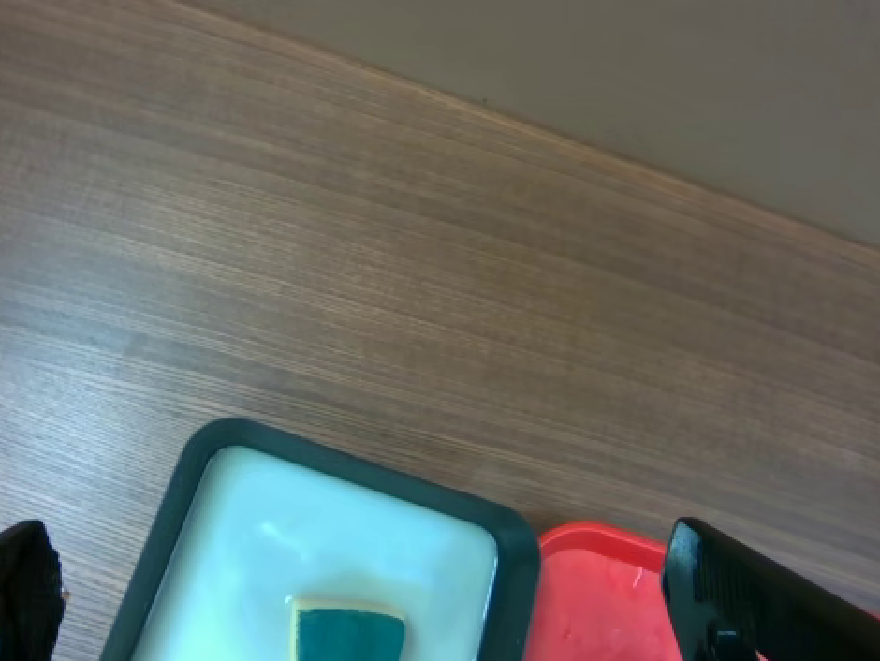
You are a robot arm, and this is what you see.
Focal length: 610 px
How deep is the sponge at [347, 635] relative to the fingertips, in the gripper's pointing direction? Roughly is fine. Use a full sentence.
Only counting the approach direction, the sponge at [347, 635] is forward of the fingertip plane by 0.13 metres.
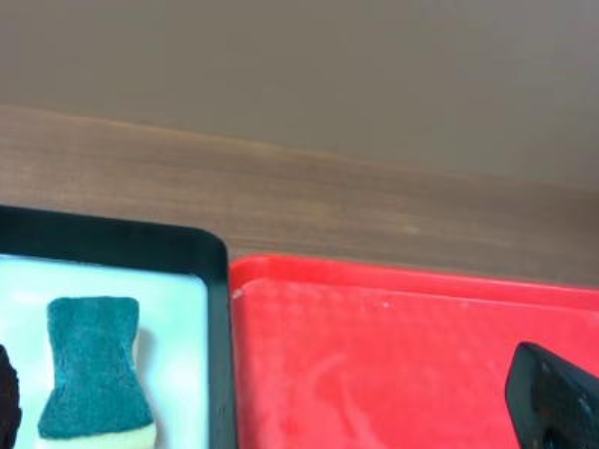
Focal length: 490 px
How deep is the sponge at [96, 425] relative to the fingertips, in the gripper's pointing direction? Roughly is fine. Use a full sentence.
Only counting the approach direction, the sponge at [96, 425] is forward of the fingertip plane by 0.09 metres.
